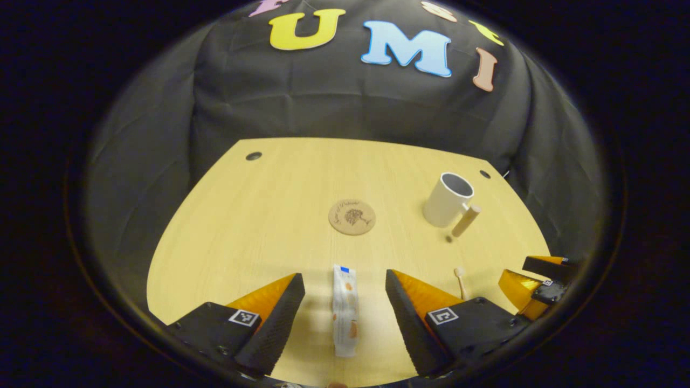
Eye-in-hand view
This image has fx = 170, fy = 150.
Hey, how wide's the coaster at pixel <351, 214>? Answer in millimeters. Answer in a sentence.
To grasp the coaster at pixel <351, 214>, the gripper must open about 95 mm.
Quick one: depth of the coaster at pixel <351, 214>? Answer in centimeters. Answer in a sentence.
The coaster at pixel <351, 214> is at a depth of 34.6 cm.
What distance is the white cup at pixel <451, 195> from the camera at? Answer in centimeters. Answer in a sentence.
The white cup at pixel <451, 195> appears at a camera distance of 27.9 cm.
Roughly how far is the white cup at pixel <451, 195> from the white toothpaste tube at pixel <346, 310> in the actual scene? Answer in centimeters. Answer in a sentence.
The distance of the white cup at pixel <451, 195> from the white toothpaste tube at pixel <346, 310> is about 28.2 cm.
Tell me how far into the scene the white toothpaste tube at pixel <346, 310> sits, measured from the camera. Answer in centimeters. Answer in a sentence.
The z-distance from the camera to the white toothpaste tube at pixel <346, 310> is 18.9 cm.
